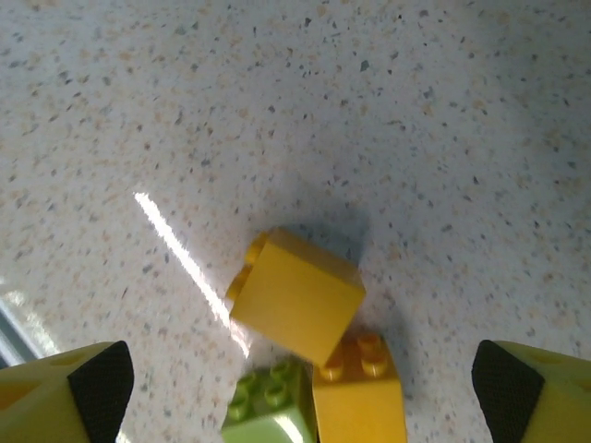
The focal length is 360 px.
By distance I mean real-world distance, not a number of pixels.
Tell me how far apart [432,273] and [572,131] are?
0.08m

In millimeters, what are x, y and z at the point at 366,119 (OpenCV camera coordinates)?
(28, -42, 143)

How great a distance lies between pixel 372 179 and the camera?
0.15 metres

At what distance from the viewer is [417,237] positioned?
0.15 m

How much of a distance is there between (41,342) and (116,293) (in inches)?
1.83

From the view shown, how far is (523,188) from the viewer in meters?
0.14

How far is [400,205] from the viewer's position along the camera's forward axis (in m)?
0.15

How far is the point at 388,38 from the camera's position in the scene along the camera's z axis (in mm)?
138

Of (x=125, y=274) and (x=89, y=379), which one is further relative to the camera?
(x=125, y=274)

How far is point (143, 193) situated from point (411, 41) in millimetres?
124

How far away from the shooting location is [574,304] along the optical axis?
0.15 meters

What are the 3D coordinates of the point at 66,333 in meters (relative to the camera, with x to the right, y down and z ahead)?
(-0.107, 0.050, 0.166)

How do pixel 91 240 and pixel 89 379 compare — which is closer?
pixel 89 379

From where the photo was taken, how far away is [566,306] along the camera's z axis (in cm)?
15.0

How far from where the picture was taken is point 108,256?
6.26 inches

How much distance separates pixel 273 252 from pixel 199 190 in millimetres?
51

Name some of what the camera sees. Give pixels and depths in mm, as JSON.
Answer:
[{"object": "yellow lego", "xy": [295, 300], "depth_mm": 124}]

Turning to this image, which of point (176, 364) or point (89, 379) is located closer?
point (89, 379)
